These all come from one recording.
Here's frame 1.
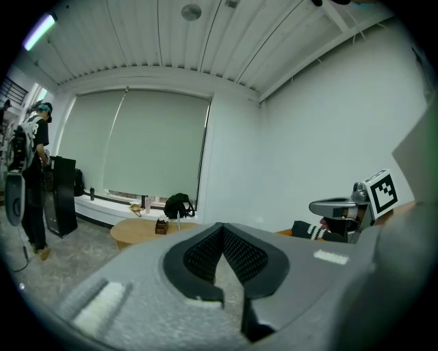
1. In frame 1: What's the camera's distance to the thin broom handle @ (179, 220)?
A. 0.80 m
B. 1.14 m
A
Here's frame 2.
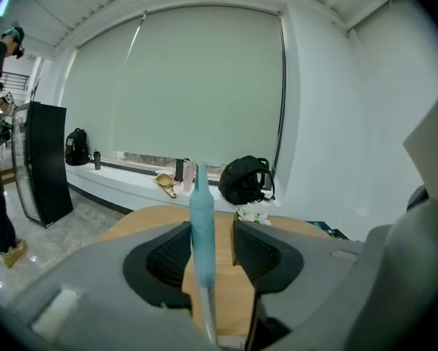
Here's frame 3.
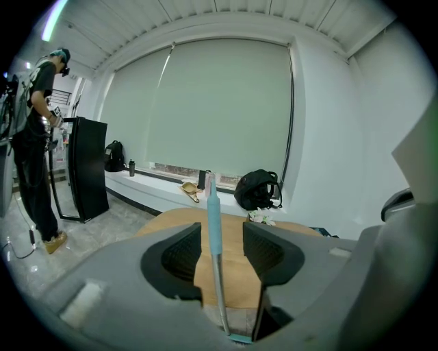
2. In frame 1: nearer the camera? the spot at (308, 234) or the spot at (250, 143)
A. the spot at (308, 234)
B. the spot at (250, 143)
A
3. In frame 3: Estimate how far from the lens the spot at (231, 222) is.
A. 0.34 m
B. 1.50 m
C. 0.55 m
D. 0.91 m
C
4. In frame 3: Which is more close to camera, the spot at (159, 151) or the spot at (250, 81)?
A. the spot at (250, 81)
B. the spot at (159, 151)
A
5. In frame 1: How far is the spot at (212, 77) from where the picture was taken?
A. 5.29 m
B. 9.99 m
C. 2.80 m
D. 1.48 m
D
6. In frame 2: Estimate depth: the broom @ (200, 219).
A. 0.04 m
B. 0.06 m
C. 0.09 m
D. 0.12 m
C
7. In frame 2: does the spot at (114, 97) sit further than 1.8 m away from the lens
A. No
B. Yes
A
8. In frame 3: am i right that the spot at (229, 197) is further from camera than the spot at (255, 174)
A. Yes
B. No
A
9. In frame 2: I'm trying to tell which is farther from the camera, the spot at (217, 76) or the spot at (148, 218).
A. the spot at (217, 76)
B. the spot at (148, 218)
A
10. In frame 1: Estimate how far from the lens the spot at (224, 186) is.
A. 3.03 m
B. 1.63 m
B
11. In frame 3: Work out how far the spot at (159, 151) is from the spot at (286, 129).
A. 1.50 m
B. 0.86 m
A
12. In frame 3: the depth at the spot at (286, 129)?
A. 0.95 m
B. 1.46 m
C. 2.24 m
A
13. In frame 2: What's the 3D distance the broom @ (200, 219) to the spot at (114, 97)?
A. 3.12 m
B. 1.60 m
B
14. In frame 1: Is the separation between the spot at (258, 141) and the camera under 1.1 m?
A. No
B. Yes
A
